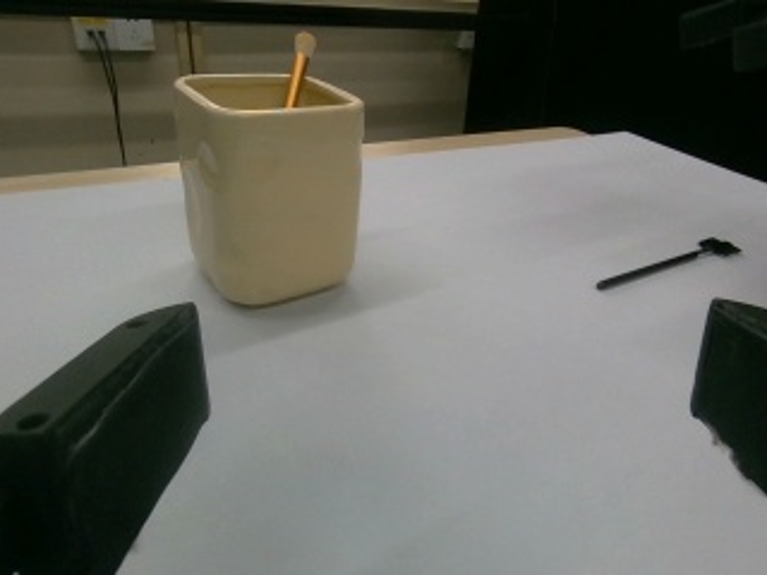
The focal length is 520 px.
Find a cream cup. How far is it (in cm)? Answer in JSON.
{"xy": [272, 185], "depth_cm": 25.4}
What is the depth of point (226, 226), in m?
0.260
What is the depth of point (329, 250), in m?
0.296
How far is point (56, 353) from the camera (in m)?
0.249
